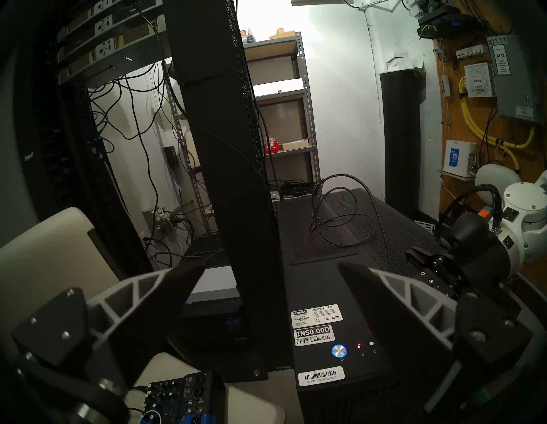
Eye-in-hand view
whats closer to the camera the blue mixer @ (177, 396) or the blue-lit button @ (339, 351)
That would be the blue-lit button.
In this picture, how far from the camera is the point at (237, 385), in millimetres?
I'd estimate 776 millimetres.
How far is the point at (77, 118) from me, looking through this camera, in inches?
Roughly 24.6 inches.
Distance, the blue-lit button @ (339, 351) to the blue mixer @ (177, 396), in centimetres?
35.8 centimetres or so.
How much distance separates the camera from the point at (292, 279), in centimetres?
Maybe 36.8 centimetres.
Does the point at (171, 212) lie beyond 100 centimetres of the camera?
yes
